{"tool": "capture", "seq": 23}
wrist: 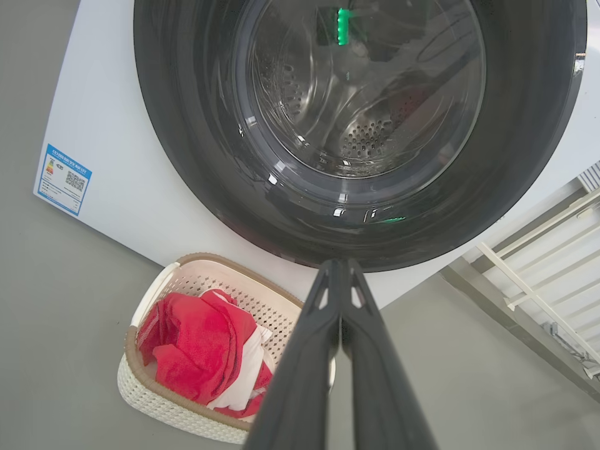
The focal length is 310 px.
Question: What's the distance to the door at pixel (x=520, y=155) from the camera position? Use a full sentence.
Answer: The image puts the door at pixel (x=520, y=155) at a depth of 33.2 cm.

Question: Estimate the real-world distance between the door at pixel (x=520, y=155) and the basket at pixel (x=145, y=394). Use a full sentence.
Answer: The estimated distance from the basket at pixel (x=145, y=394) to the door at pixel (x=520, y=155) is 50.9 cm.

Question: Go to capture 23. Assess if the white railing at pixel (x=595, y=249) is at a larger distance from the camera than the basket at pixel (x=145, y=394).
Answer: yes

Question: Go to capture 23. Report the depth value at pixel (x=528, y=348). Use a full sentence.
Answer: The image puts pixel (x=528, y=348) at a depth of 148.8 cm.

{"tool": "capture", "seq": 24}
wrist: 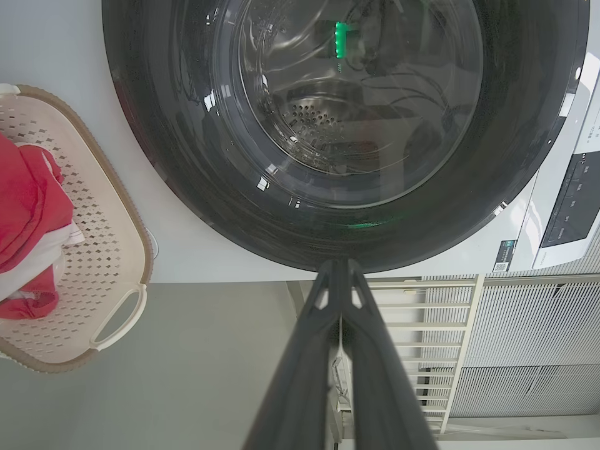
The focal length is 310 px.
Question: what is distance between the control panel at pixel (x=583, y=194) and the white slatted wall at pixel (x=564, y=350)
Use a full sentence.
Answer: The direct distance between the control panel at pixel (x=583, y=194) and the white slatted wall at pixel (x=564, y=350) works out to 203.7 cm.

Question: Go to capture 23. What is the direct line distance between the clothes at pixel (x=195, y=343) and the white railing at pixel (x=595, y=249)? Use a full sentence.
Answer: Taking depth into account, the clothes at pixel (x=195, y=343) and the white railing at pixel (x=595, y=249) are 165.9 cm apart.

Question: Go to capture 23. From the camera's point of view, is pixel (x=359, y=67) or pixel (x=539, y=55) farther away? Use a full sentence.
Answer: Comparing pixel (x=539, y=55) with pixel (x=359, y=67), the object at greater depth is pixel (x=359, y=67).

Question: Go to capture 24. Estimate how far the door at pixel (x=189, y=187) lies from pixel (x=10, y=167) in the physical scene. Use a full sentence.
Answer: The straight-line distance between pixel (x=10, y=167) and the door at pixel (x=189, y=187) is 17.0 cm.

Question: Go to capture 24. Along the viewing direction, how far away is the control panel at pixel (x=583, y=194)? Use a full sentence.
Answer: The depth of the control panel at pixel (x=583, y=194) is 37.7 cm.

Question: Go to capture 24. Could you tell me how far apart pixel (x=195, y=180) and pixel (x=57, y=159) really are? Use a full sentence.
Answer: Pixel (x=195, y=180) and pixel (x=57, y=159) sit about 18.6 cm from each other.

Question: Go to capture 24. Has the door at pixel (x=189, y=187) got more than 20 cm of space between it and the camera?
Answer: yes

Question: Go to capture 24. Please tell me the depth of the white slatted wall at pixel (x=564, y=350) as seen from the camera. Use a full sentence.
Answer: The range from the camera to the white slatted wall at pixel (x=564, y=350) is 172.6 cm.

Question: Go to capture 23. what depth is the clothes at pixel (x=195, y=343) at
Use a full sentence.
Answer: The image puts the clothes at pixel (x=195, y=343) at a depth of 41.1 cm.

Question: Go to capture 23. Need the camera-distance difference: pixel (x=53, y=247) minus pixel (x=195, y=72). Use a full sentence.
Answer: Relative to pixel (x=195, y=72), pixel (x=53, y=247) is further back by 16.1 cm.

